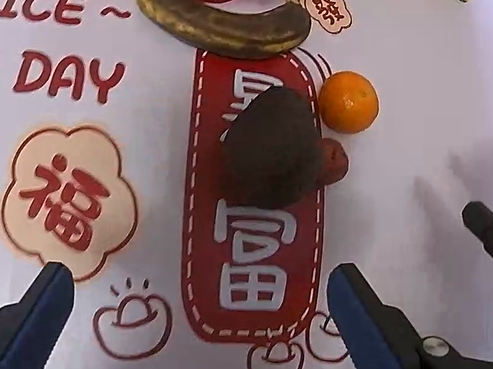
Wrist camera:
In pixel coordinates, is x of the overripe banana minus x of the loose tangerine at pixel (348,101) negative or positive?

negative

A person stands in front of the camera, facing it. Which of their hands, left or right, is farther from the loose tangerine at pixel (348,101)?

right

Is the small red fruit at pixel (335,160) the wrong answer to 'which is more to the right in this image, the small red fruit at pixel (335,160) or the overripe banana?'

no

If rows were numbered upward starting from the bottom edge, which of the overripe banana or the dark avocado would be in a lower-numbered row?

the dark avocado

